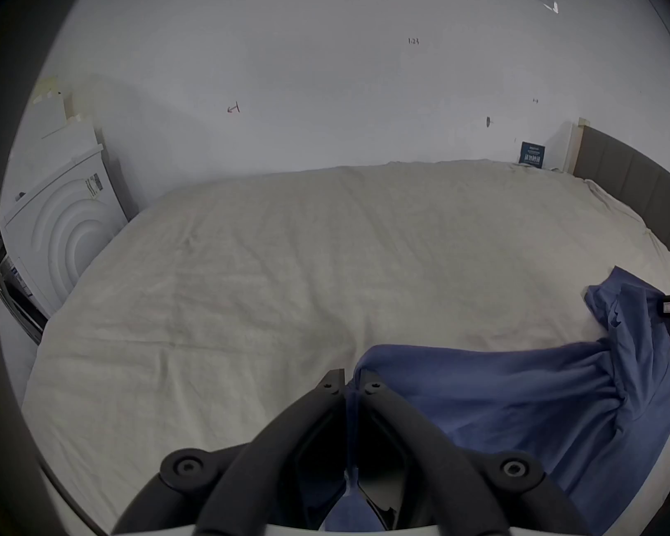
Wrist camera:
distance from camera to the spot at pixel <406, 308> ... 280 millimetres.
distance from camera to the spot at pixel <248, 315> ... 293 millimetres.
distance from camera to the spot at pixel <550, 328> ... 218 millimetres.
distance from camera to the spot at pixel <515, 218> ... 423 millimetres.
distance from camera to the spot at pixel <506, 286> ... 284 millimetres.
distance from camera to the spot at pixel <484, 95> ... 629 millimetres.
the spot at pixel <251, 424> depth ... 191 millimetres.
